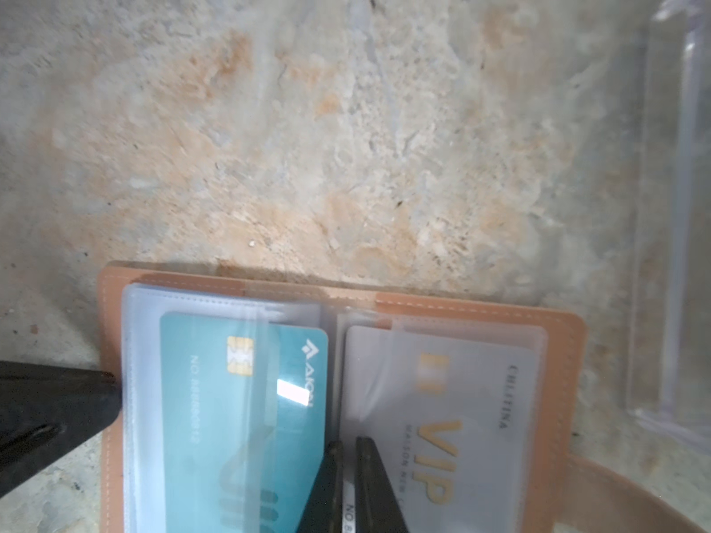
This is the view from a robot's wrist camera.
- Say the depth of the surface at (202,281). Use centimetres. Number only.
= 11
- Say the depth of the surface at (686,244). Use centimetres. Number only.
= 8
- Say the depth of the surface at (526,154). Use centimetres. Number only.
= 9
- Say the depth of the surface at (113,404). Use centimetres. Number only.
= 11
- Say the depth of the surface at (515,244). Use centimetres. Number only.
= 9
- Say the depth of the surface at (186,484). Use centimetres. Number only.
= 11
